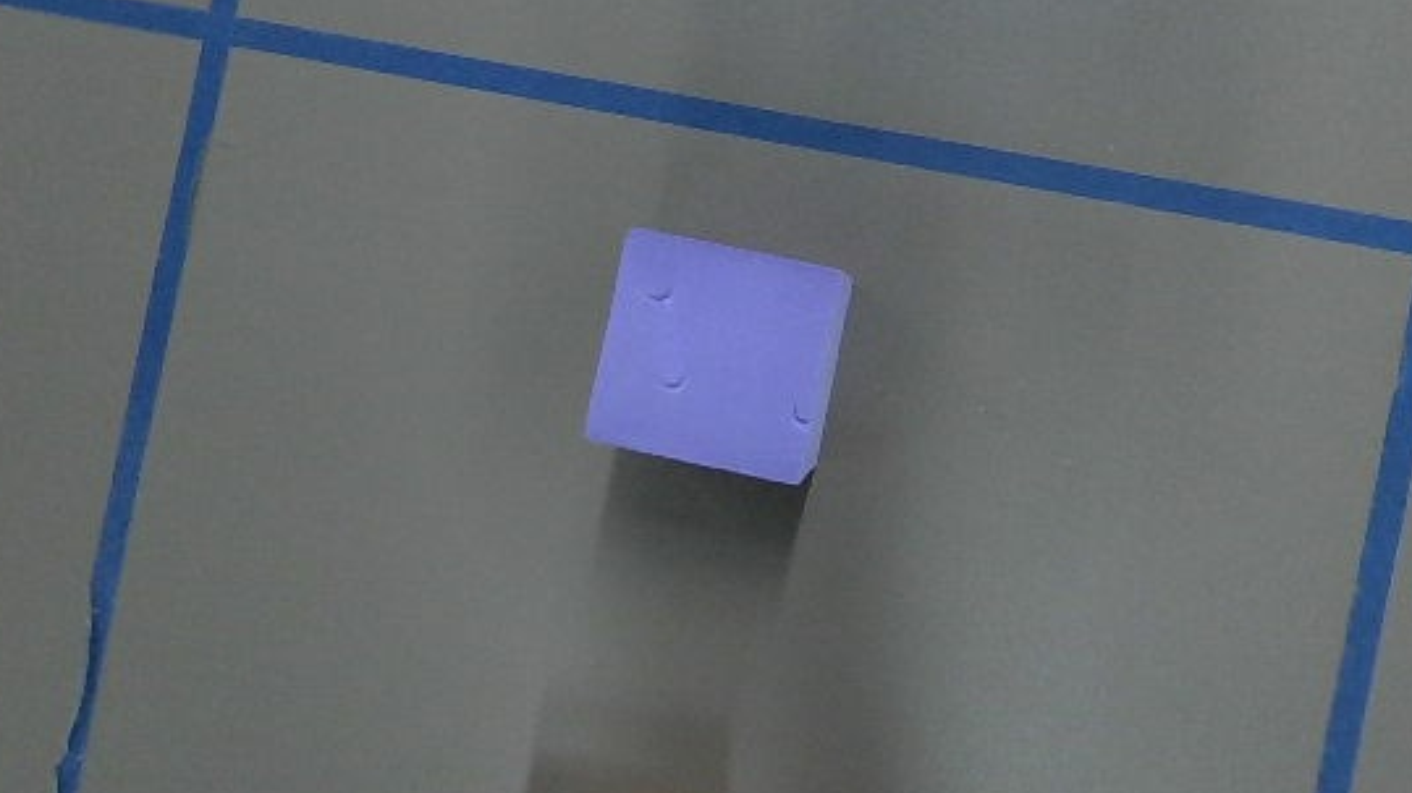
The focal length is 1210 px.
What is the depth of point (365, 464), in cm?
39.5
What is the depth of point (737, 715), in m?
0.381
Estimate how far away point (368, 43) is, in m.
0.396
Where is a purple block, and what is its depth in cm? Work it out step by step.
Position in the image: (713, 375)
Edges: (605, 331), (830, 380)
Size in the image = sqrt((830 - 605)^2 + (380 - 331)^2) = 230 px
Real size: about 6.2 cm
Depth = focal length * real size / size in the image = 1210 * 6.2 / 230 = 32.6 cm
